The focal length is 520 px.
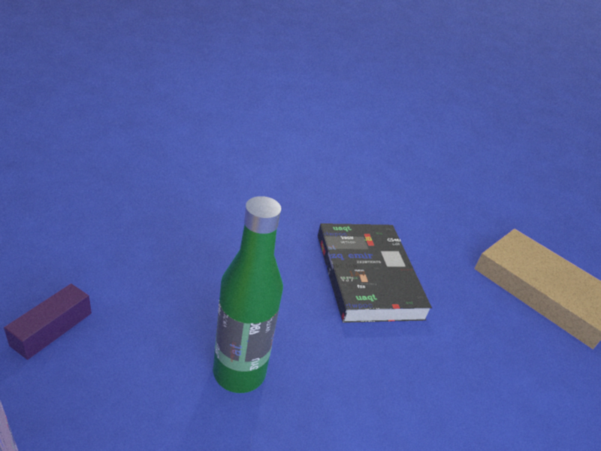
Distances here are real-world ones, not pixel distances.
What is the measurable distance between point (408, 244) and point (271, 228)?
1.371 feet

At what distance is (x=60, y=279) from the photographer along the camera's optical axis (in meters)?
0.64

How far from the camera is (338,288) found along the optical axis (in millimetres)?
678

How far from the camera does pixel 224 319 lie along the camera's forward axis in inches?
19.60

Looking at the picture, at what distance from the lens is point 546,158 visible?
44.08 inches

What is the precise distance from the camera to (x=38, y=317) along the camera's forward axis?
552 mm

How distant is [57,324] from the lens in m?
0.56

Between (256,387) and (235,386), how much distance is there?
0.03m

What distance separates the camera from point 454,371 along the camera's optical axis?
0.63 meters

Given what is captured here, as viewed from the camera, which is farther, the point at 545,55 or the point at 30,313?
the point at 545,55

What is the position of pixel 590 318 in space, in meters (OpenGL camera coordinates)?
(0.388, -0.124, -0.691)

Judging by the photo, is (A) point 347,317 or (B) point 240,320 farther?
(A) point 347,317

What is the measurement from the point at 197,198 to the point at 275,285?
14.75 inches

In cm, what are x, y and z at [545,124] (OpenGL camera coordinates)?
(60.3, 24.8, -126.7)

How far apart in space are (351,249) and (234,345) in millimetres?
280

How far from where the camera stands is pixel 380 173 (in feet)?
3.15

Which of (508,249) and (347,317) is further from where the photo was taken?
(508,249)
